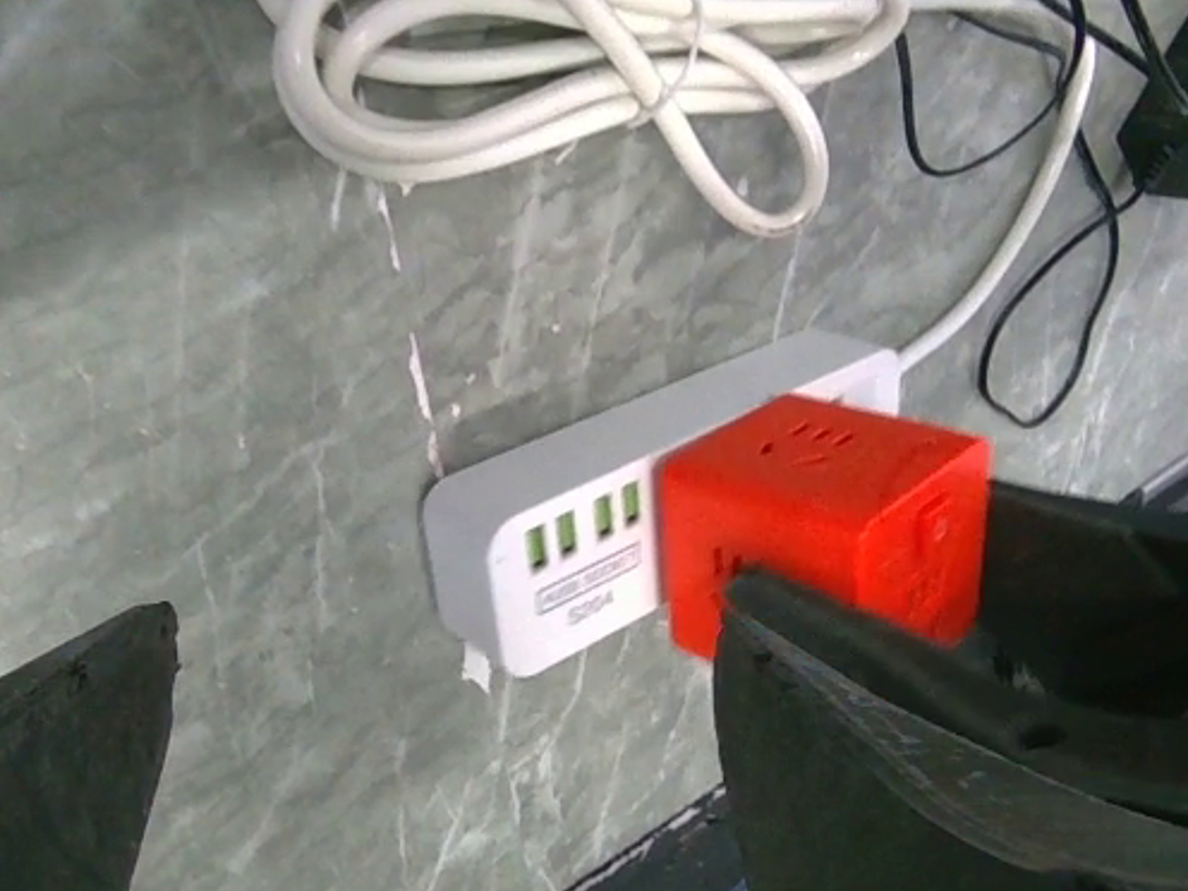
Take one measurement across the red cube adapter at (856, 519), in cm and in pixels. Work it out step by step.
True size ≈ 8.1 cm
Endpoints: (658, 533), (986, 510)
Size in pixels = √((986 − 658)² + (533 − 510)²) = 329 px
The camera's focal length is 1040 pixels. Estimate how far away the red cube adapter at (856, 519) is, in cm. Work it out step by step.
Depth = focal length × true size ÷ size in pixels = 1040 × 8.1 ÷ 329 = 25.6 cm
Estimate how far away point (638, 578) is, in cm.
28.7
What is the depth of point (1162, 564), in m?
0.236
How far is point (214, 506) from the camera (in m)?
0.243
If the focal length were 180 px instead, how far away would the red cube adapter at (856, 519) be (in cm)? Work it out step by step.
Depth = focal length × true size ÷ size in pixels = 180 × 8.1 ÷ 329 = 4.4 cm
